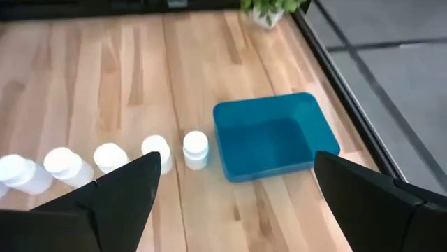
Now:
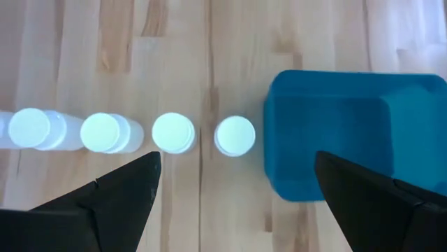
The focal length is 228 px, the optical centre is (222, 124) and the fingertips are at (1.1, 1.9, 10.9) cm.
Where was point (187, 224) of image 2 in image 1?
[174, 227]
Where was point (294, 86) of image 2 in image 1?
[230, 116]
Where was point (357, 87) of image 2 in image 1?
[270, 110]
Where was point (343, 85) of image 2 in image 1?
[260, 108]
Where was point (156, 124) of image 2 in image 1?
[143, 147]
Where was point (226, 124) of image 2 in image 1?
[189, 136]
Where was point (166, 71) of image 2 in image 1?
[146, 125]
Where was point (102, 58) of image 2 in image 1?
[100, 124]
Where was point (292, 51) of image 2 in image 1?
[227, 100]
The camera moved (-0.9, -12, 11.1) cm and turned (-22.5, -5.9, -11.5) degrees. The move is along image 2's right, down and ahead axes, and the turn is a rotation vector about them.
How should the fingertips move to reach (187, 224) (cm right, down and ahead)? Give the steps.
In image 1: (174, 227)
Lens distortion: small
Corrected for the turn = (174, 227) rotated by (22.5, 5.9, 11.5) degrees = (192, 123)
Parallax in y = 123 - 224 = -101 px
Pixels from centre = 123 - 124 = -1 px
Depth = (focal length * move down - pixels from centre * move ahead) / parallax = (228 * (-12) - (-1) * 11.1) / (-101) = (-2736 - (-11.1)) / (-101) = -2724.9 / (-101) = 27.0 cm
Right of the camera = (x - centre x) * depth / focal length = (187 - 222) * 27.0 / 228 = -4.1 cm
Down from the camera = (y - centre y) * depth / focal length = (224 - 124) * 27.0 / 228 = 11.8 cm
From the fingertips = (right, down, depth) - fingertips = (-4.1, 11.8, 27.0) - (1.1, 1.9, 10.9) = (-5.2, 9.9, 16.1) cm
Is that point where the fingertips would close? no
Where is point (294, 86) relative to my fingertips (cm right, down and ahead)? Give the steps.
In image 1: (230, 116)
Lens distortion: small
Corrected for the turn = (230, 116) rotated by (22.5, 5.9, 11.5) degrees = (267, 25)
Parallax in y = 25 - 86 = -61 px
Pixels from centre = 25 - 124 = -99 px
Depth = (focal length * move down - pixels from centre * move ahead) / parallax = (228 * (-12) - (-99) * 11.1) / (-61) = (-2736 - (-1098.9)) / (-61) = -1637.1 / (-61) = 26.8 cm
Right of the camera = (x - centre x) * depth / focal length = (294 - 222) * 26.8 / 228 = 8.5 cm
Down from the camera = (y - centre y) * depth / focal length = (86 - 124) * 26.8 / 228 = -4.5 cm
From the fingertips = (right, down, depth) - fingertips = (8.5, -4.5, 26.8) - (1.1, 1.9, 10.9) = (7.4, -6.4, 15.9) cm
Is that point where the fingertips would close? no
